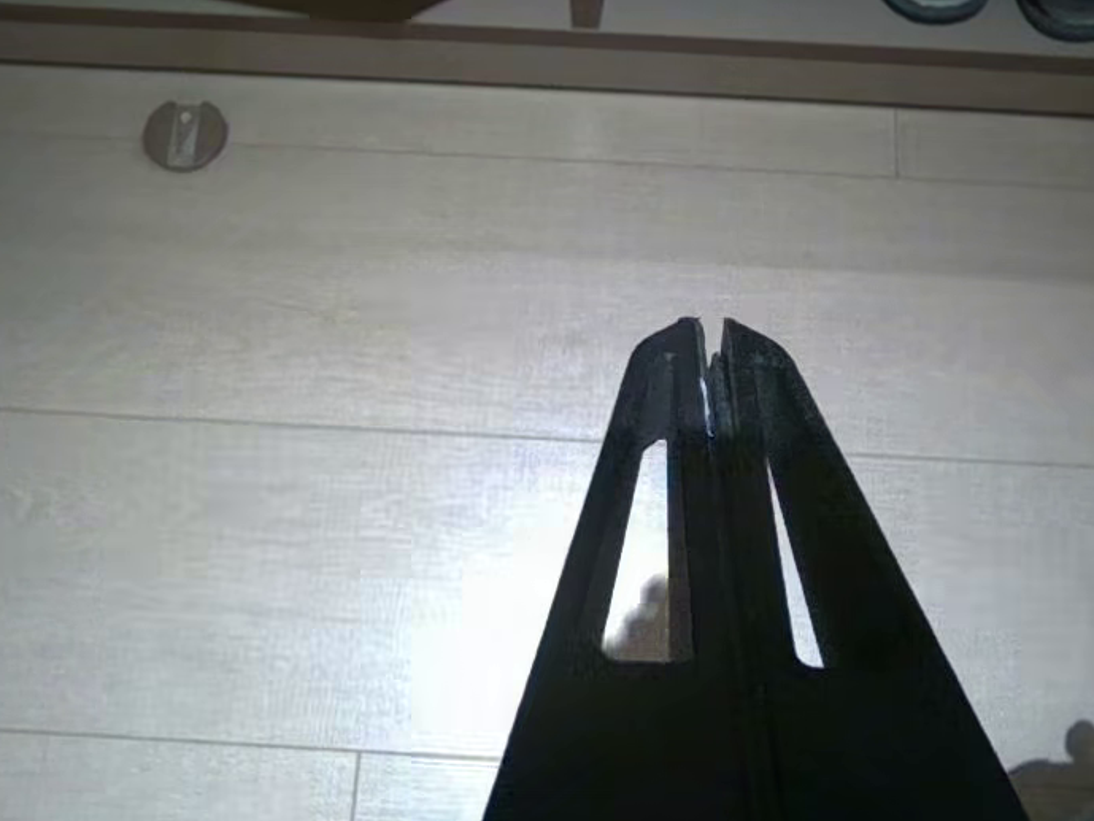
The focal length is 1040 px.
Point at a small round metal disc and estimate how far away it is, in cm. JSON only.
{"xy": [188, 127], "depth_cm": 71.8}
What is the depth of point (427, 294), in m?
0.692
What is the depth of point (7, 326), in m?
0.684
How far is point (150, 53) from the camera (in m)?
0.700
